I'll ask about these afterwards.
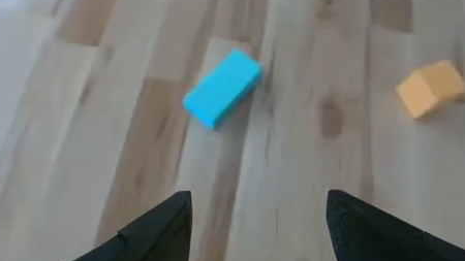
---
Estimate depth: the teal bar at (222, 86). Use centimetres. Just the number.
25.1
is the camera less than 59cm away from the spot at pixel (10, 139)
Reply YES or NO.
YES.
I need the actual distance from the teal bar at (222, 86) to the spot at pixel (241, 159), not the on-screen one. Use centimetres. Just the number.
5.5
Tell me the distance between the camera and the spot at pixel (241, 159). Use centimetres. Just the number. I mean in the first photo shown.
24.5
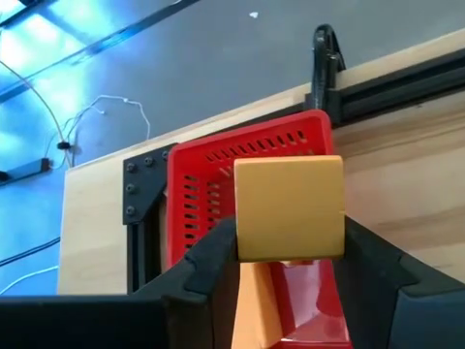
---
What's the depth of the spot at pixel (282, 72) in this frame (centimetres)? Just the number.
123.0
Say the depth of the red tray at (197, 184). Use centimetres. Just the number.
23.9
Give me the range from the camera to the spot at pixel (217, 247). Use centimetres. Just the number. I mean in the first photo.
22.0
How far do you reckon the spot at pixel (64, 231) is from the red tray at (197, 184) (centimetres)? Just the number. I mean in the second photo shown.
18.6
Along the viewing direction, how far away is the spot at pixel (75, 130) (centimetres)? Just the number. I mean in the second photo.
173.4
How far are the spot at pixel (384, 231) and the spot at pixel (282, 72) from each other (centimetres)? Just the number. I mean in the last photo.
112.8
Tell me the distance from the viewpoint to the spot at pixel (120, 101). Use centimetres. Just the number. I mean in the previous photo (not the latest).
25.8
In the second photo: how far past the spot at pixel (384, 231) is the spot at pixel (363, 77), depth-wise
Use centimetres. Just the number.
3.2
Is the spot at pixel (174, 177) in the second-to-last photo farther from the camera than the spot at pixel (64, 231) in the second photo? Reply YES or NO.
NO.
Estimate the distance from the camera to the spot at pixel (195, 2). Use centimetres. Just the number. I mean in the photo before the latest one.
29.9
